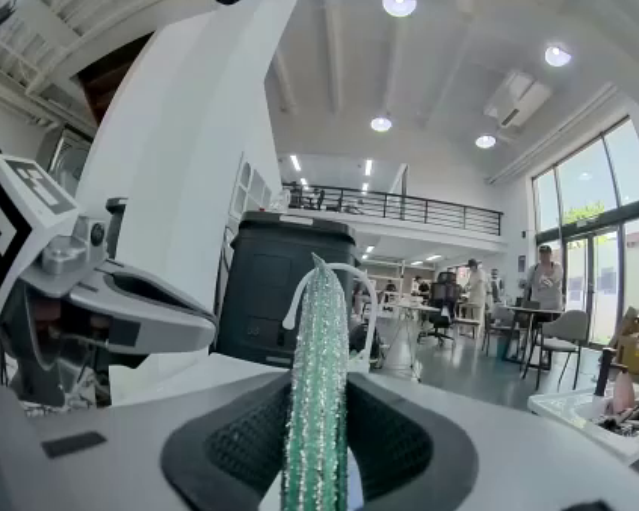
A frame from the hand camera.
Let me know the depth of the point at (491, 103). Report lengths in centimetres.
I'd say 365 cm.
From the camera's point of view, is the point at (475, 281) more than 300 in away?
no
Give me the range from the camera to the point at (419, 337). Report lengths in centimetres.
That's 324 cm.
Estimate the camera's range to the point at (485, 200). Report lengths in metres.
Roughly 5.41 m from the viewpoint.
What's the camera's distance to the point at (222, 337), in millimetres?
Maybe 867 mm.
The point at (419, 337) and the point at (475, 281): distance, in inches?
Best guess: 70 in.
